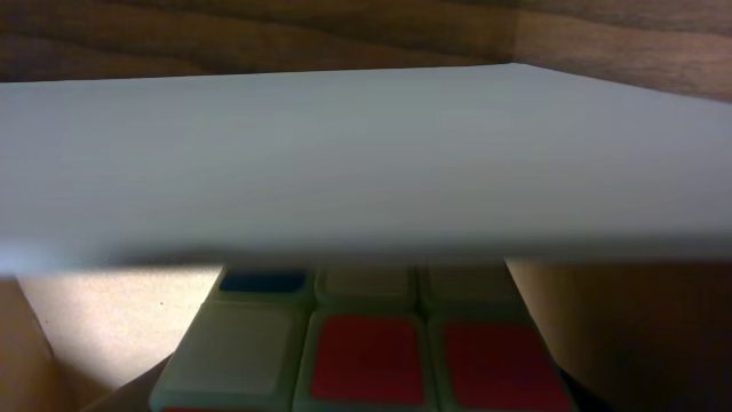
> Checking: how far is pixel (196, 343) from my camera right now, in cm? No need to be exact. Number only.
6
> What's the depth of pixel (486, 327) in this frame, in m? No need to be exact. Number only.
0.07
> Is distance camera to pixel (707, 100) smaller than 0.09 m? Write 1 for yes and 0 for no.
0
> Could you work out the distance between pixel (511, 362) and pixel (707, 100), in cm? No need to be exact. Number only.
12
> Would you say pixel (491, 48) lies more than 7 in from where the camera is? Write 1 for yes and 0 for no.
0
